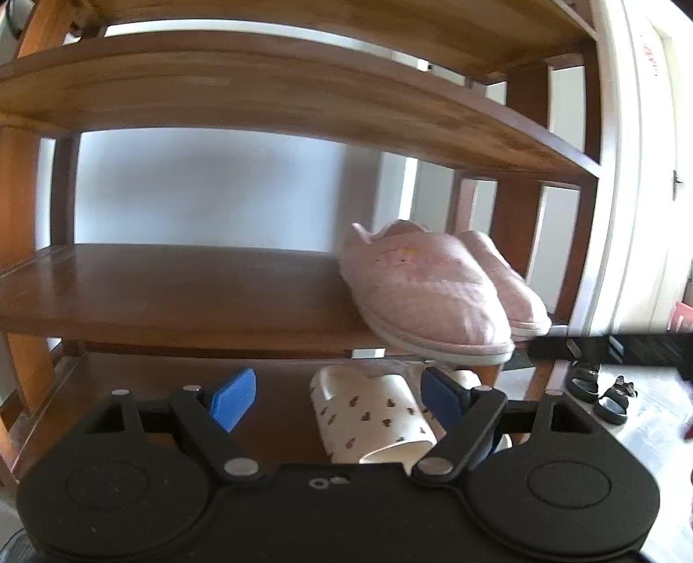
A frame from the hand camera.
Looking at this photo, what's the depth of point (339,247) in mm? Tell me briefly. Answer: Around 633 mm.
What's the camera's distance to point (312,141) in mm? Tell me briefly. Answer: Approximately 562 mm.
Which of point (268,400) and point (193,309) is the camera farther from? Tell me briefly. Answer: Point (268,400), by depth.
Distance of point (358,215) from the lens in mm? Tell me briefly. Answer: Estimated at 626 mm.
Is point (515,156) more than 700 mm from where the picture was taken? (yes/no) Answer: No
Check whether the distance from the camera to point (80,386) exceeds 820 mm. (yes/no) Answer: No
